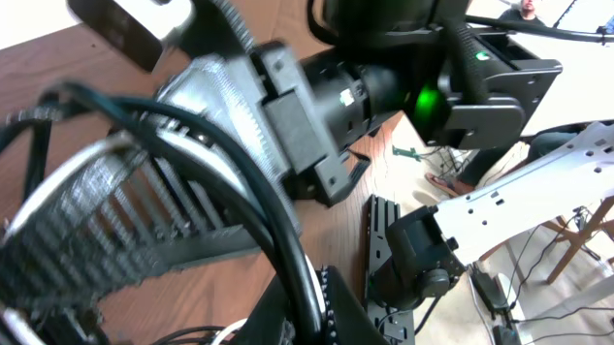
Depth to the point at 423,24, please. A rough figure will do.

6in or so.

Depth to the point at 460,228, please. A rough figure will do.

13in or so.

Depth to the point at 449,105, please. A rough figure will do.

7in or so.

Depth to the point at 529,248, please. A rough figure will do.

82in or so.

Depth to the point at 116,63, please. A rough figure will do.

26in or so.

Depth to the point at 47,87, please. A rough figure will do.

22in or so.

